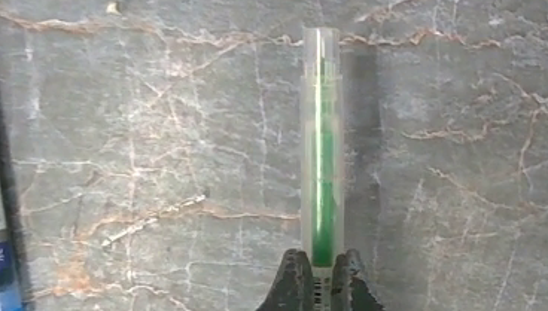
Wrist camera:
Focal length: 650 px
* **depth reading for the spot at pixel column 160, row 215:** 18cm
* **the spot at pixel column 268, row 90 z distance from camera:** 18cm
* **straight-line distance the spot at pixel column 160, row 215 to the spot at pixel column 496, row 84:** 10cm
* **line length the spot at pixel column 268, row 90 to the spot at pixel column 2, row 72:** 7cm
